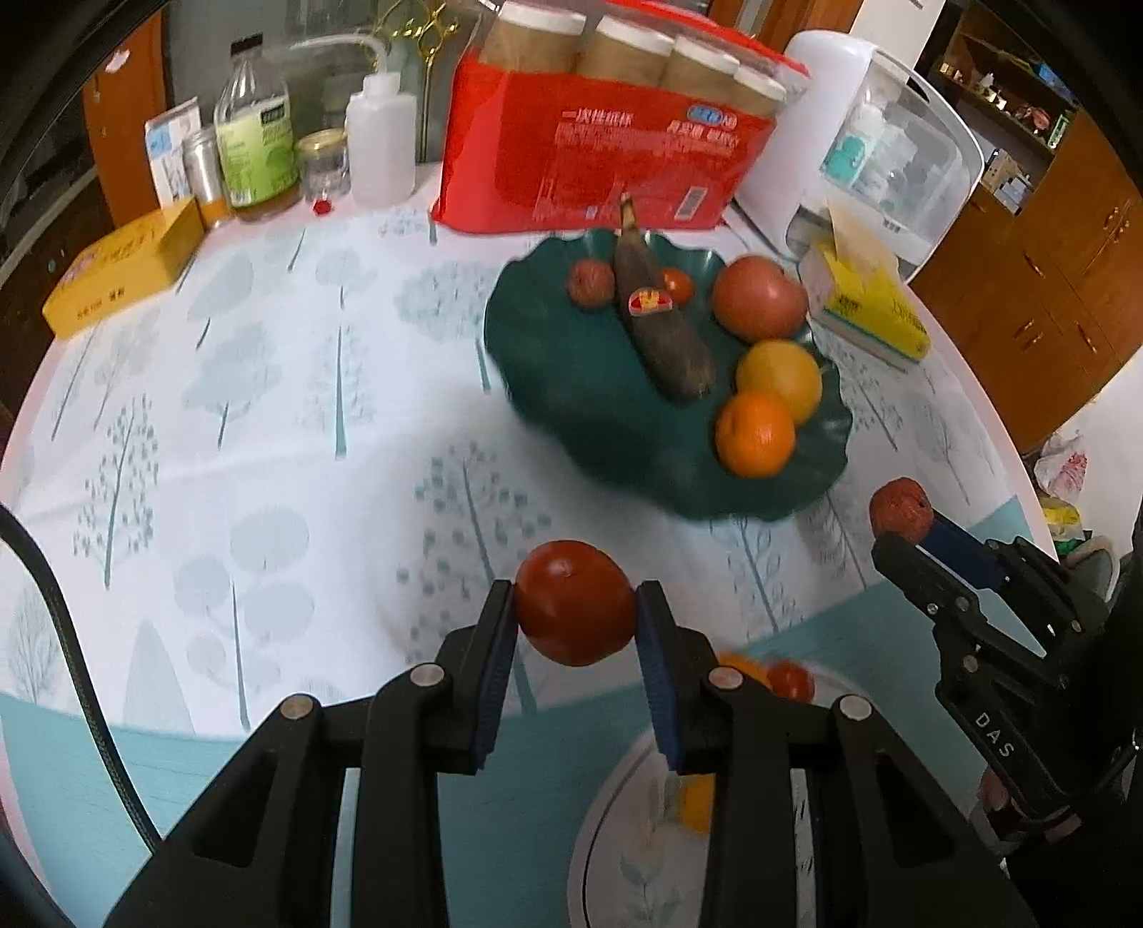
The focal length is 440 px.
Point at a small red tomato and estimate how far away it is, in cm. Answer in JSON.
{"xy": [575, 602], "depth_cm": 10.7}
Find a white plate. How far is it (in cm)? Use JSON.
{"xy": [629, 828], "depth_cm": 14.3}
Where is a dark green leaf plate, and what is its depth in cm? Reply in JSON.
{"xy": [563, 372], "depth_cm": 24.2}
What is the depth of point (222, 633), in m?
0.14
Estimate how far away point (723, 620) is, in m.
0.20
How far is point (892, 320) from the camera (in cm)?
30.9
